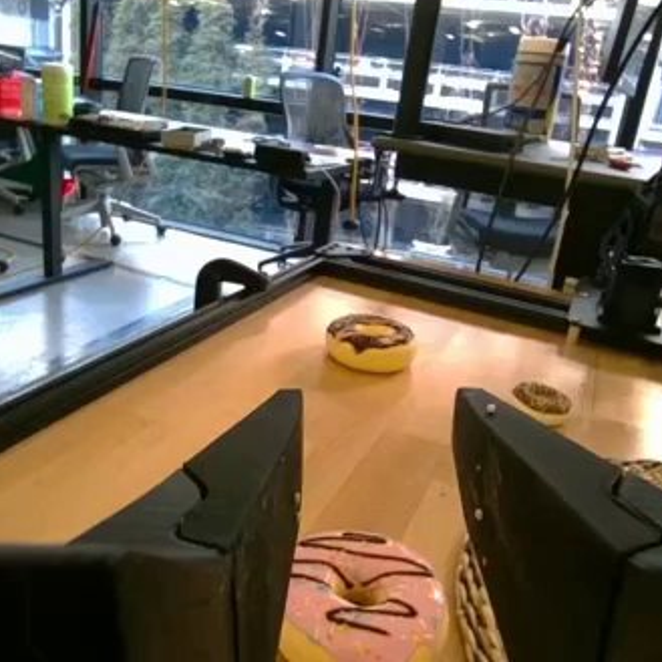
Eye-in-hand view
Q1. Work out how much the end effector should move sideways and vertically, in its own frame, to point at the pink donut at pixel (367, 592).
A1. 1.4 cm to the right, then 16.6 cm down

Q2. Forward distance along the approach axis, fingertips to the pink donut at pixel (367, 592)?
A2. 13.6 cm

